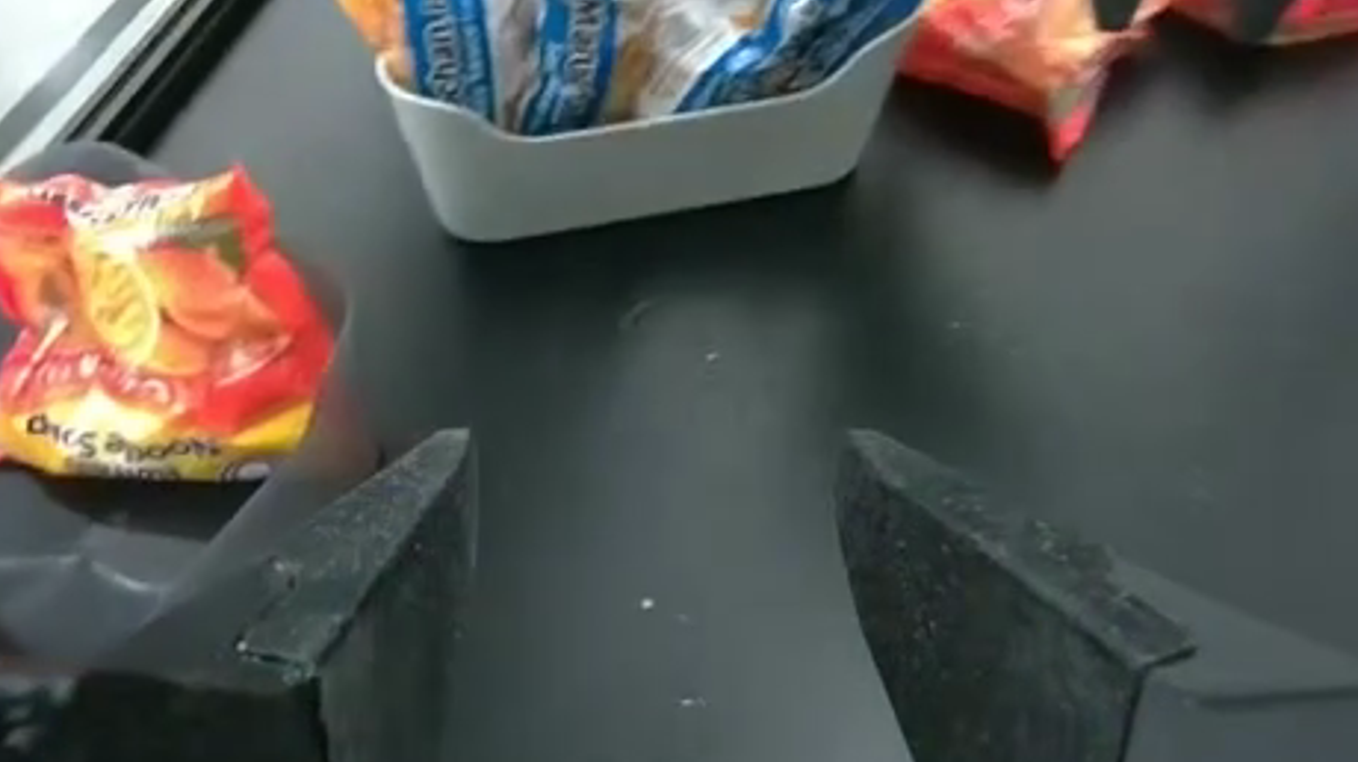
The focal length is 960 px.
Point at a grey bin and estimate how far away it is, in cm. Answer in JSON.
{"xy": [636, 163], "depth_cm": 35.1}
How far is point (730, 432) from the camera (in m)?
0.324
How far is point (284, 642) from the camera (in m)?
0.060
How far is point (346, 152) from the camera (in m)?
0.417
